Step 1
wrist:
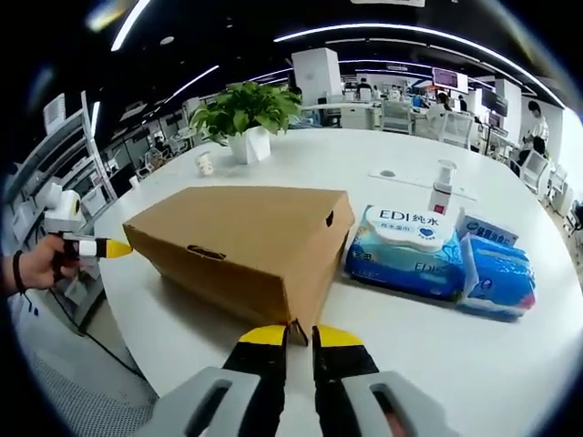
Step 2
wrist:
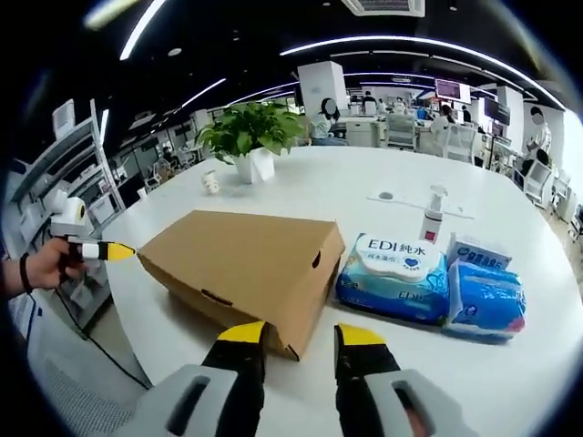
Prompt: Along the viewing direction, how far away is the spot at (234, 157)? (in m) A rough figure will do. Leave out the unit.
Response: 0.62

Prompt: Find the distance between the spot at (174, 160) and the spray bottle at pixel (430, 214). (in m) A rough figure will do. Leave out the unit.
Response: 5.35

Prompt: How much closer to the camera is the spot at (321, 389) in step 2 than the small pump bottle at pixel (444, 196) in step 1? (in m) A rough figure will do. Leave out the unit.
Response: 0.05

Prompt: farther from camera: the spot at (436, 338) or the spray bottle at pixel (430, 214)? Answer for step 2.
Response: spray bottle at pixel (430, 214)

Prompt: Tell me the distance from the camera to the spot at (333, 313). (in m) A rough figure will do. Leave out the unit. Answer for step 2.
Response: 0.23

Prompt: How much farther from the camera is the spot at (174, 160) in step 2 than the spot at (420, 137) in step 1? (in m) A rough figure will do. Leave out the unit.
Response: 3.17

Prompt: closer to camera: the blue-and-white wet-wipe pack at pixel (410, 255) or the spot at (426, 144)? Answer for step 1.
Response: blue-and-white wet-wipe pack at pixel (410, 255)

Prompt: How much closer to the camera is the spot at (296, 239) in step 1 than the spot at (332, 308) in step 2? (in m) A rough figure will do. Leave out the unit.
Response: 0.12

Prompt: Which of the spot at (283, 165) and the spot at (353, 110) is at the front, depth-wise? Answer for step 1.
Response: spot at (283, 165)

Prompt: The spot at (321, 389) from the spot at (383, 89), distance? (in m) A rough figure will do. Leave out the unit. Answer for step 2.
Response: 7.04

